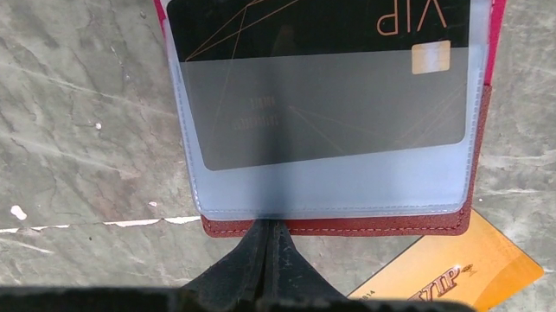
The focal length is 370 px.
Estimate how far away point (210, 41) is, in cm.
10.9
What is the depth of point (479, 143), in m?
0.128
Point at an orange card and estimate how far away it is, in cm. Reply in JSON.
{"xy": [469, 269], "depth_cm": 15.9}
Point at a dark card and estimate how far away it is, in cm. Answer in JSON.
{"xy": [324, 57], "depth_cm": 11.0}
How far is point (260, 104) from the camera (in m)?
0.117
